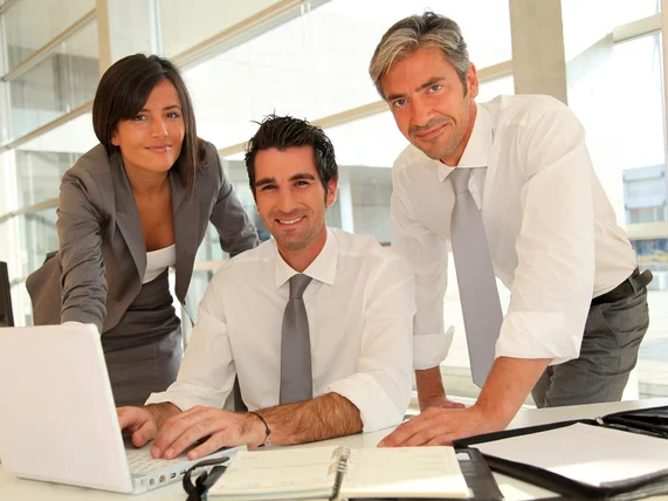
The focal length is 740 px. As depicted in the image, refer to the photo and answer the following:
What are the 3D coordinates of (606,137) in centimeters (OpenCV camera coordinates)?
(120, -50, 325)

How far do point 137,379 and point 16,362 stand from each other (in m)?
1.45

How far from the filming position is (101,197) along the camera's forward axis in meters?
2.11

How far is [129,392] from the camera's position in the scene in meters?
2.49

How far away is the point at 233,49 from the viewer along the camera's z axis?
547cm

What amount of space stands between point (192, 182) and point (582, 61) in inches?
73.4

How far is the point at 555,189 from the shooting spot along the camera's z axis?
1.50 meters

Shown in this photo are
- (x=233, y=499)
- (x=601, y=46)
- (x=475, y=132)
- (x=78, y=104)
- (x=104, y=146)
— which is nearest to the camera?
(x=233, y=499)

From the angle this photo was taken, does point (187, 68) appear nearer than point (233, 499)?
No

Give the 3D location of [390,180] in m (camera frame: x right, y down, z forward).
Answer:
(0.33, -0.41, 4.39)

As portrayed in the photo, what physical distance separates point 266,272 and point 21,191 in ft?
26.6

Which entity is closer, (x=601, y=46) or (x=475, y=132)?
(x=475, y=132)

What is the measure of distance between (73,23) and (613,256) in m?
6.94

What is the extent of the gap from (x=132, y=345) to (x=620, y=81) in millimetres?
2352

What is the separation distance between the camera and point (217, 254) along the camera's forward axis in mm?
5853

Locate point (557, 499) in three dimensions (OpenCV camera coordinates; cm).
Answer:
(26, 29, 86)

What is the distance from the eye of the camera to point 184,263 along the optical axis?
2.32 meters

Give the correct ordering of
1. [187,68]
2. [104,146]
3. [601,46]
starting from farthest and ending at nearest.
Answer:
[187,68] > [601,46] > [104,146]

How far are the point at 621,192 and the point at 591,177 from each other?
1.68 m

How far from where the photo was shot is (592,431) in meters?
1.12

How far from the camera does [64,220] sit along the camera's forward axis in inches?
80.7

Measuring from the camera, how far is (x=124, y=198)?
219 cm
